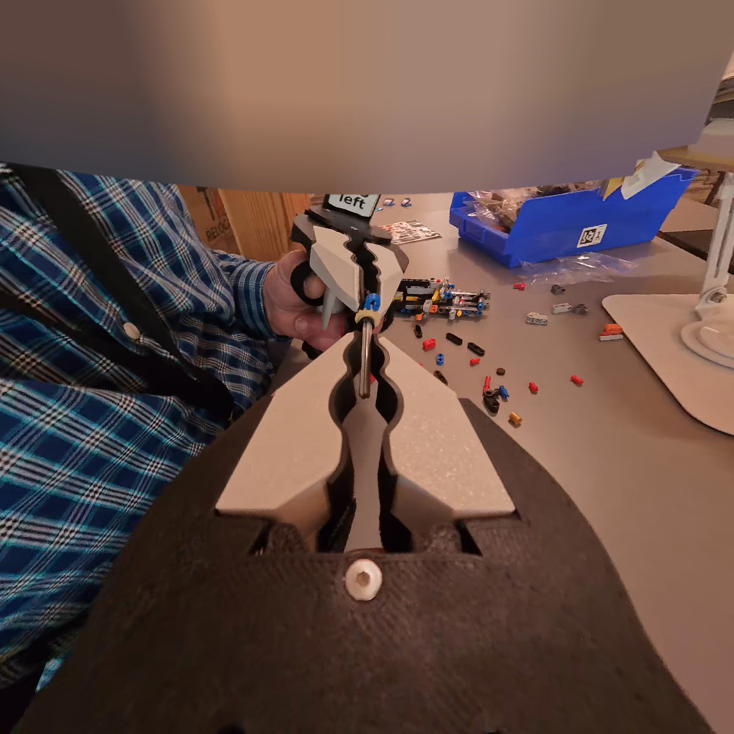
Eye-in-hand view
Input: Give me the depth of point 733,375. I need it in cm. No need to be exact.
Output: 27 cm
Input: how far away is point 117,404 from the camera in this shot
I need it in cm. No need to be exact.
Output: 16 cm
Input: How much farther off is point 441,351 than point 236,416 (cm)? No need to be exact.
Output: 9 cm
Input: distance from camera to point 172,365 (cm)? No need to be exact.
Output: 20 cm
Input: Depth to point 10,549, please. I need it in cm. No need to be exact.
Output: 13 cm
